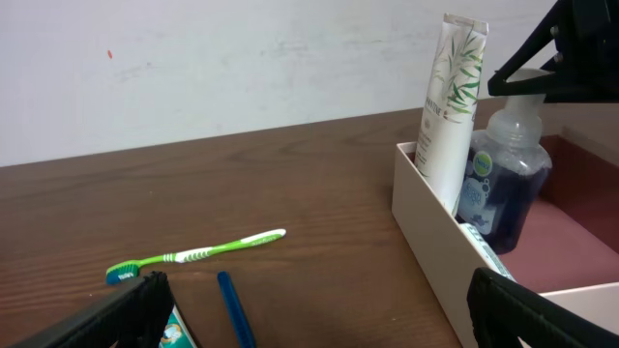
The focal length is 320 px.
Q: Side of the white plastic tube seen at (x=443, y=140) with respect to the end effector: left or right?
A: right
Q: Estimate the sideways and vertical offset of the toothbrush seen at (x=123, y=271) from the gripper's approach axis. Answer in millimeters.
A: left by 191 and down by 154
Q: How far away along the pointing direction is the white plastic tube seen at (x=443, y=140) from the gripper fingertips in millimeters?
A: 179
